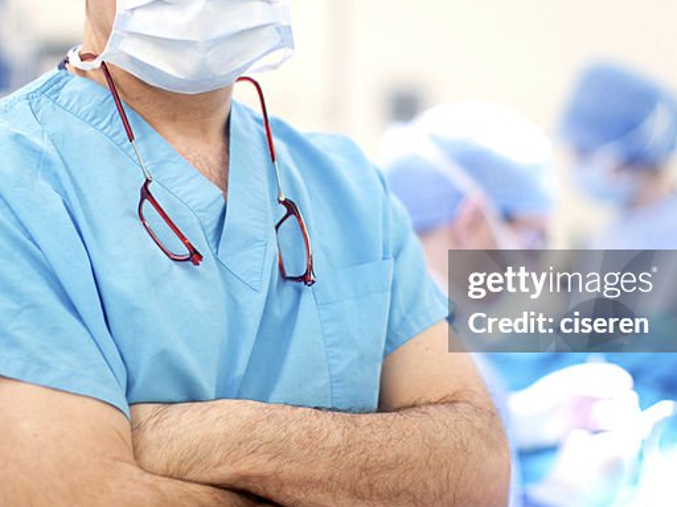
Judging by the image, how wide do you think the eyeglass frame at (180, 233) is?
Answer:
0.14 m or so.
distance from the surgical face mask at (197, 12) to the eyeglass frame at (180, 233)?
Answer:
It's about 0.17 m.
